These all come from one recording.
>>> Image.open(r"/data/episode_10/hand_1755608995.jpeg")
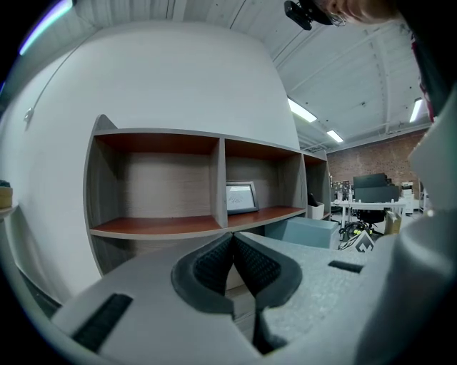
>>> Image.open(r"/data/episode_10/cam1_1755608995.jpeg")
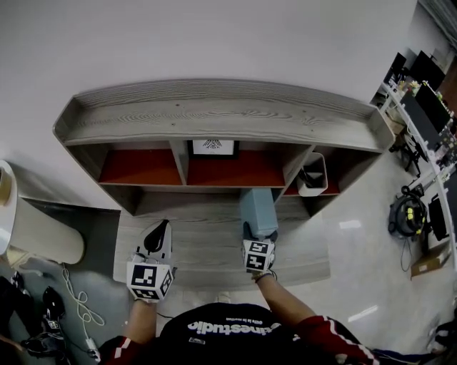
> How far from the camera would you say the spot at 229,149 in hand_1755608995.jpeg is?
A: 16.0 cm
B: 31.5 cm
B: 31.5 cm
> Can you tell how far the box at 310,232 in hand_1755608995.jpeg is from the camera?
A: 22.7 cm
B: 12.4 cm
A: 22.7 cm
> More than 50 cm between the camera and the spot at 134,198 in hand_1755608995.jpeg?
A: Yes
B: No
B: No
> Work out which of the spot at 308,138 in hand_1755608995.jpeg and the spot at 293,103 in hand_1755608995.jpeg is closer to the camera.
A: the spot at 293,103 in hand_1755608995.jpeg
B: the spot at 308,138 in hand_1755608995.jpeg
A: the spot at 293,103 in hand_1755608995.jpeg
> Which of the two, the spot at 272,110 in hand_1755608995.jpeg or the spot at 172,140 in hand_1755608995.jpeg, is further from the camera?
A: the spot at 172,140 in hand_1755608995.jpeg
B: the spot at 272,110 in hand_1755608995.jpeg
B: the spot at 272,110 in hand_1755608995.jpeg
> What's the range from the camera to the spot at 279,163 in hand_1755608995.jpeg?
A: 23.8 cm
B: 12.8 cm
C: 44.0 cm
C: 44.0 cm
